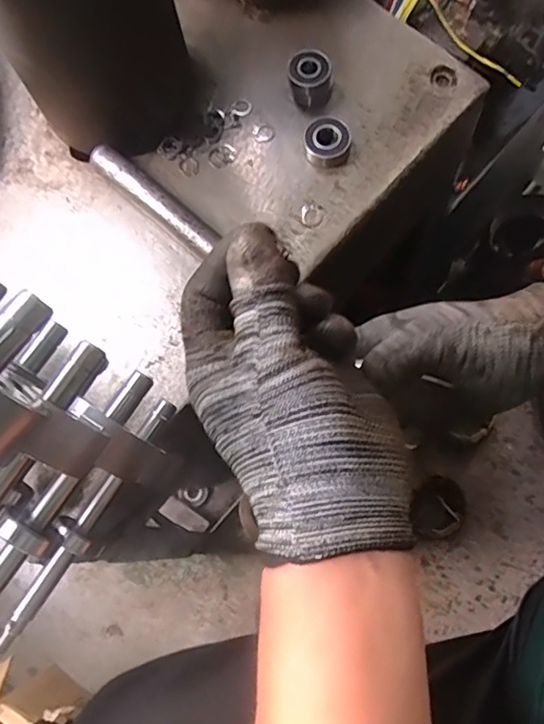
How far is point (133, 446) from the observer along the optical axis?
263mm

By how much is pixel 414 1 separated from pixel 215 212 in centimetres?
31.4

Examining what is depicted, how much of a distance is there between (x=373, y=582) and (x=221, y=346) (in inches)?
4.76

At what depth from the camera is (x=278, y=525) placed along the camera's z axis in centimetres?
21.8

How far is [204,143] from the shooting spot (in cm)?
42.3

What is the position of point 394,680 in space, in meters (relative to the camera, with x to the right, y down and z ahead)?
(0.049, 0.129, 0.215)

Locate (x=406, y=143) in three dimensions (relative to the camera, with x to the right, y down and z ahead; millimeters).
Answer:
(97, -155, 413)

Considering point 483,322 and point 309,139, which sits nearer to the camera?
point 483,322

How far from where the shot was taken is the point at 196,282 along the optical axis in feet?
0.871

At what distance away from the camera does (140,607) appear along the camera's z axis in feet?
2.425

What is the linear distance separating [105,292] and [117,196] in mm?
73

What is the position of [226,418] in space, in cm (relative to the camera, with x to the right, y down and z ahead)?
(-1.8, 2.4, 23.0)

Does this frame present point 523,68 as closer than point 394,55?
No

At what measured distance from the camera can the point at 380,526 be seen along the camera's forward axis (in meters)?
0.218

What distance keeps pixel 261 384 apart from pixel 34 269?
253mm

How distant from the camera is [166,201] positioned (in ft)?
1.282

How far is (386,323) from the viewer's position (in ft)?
1.094

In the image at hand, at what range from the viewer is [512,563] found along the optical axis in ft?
2.355

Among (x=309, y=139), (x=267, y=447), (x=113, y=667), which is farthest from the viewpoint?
(x=113, y=667)

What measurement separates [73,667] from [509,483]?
2.074 ft

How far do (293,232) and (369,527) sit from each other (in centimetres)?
24.0

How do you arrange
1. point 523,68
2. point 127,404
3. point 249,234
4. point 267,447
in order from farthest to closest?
1. point 523,68
2. point 127,404
3. point 249,234
4. point 267,447

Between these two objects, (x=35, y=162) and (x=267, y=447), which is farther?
(x=35, y=162)
